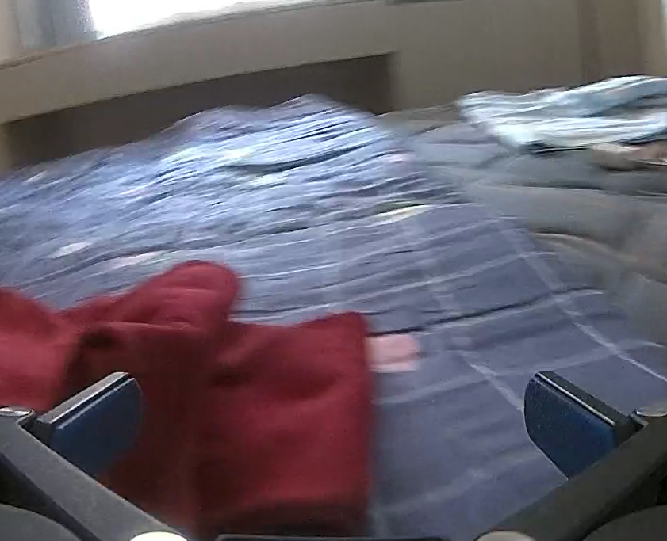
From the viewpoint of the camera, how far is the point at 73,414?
10.2 cm

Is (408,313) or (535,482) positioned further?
(408,313)

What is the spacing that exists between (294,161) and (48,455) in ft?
2.46

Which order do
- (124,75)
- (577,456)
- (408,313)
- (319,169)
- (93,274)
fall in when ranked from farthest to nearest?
1. (124,75)
2. (319,169)
3. (93,274)
4. (408,313)
5. (577,456)

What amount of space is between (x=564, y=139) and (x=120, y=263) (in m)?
0.68

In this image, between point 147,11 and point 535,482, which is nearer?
point 535,482

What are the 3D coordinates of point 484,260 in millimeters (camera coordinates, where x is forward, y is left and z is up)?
(394, -102, 6)

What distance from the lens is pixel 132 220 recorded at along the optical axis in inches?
26.21

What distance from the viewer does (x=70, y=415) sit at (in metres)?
0.10

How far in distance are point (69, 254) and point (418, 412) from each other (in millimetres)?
471

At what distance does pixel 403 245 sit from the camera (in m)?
0.45

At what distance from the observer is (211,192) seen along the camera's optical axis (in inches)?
27.90

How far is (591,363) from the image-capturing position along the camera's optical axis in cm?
25.7

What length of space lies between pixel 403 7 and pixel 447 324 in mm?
1711

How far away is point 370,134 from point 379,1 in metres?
1.12

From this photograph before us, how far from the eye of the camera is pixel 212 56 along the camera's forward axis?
5.796 ft

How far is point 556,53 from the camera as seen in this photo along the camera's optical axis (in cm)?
189.1

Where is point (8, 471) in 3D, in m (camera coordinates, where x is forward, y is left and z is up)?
(0.071, 0.046, -0.029)

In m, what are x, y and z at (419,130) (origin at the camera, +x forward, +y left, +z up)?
(1.170, -0.176, 0.284)

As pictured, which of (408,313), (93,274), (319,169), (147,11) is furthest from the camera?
(147,11)

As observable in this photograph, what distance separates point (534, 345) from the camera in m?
0.29

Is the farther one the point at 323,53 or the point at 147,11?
the point at 147,11

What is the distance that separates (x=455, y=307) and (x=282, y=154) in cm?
58.2
